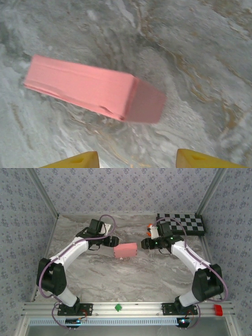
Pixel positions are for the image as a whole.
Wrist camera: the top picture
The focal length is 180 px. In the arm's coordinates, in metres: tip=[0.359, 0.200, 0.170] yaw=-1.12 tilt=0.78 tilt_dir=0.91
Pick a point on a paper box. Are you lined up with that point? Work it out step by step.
Paper box: at (90, 89)
Spot straight below the gripper: (184, 144)
Error right in the picture ≈ -0.070 m
Error up in the picture ≈ 0.058 m
Picture right, in the arm's axes = (cos(yaw), sin(yaw)) = (cos(-1.12), sin(-1.12)) = (0.436, -0.900)
Picture up, in the arm's axes = (-sin(yaw), cos(yaw)) = (0.900, 0.436)
Move = error right · picture right + error up · picture up = -0.070 · (0.436, -0.900) + 0.058 · (0.900, 0.436) = (0.022, 0.088) m
Goal = tip + move = (0.359, 0.200) + (0.022, 0.088) = (0.381, 0.288) m
Distance to move = √(0.022² + 0.088²) = 0.091 m
Lined up (within 0.02 m)? 0.091 ≥ 0.02, so no
